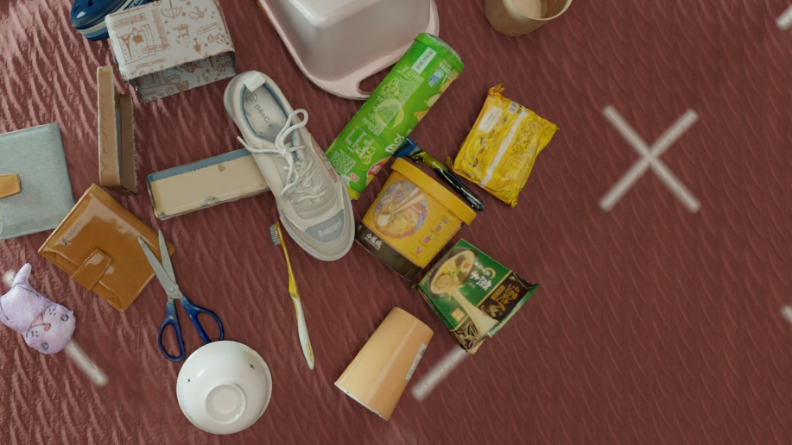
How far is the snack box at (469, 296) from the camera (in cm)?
97.3
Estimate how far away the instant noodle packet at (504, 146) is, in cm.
101.5
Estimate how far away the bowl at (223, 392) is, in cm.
95.8
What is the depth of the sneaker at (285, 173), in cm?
89.3
